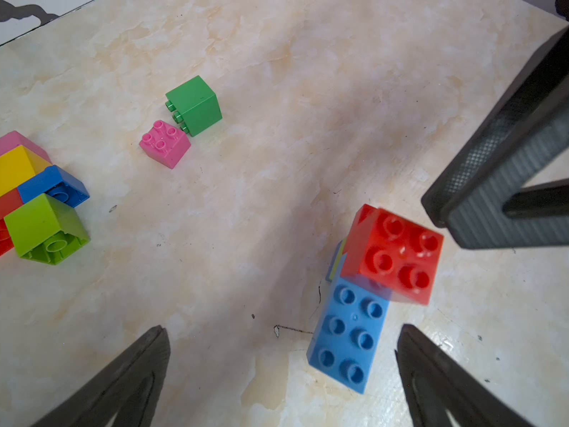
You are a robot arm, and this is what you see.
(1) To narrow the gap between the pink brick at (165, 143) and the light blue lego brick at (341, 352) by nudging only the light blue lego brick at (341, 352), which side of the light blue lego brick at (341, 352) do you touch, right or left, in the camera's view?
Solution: right
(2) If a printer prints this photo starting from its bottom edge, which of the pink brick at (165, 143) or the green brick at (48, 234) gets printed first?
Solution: the green brick
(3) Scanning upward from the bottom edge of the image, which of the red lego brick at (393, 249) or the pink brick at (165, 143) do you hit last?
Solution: the pink brick
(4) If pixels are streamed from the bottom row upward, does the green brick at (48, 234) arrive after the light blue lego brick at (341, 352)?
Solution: yes
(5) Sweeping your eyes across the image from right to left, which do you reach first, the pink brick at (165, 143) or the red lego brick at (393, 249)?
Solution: the red lego brick
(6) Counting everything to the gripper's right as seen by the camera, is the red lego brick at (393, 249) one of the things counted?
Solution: yes
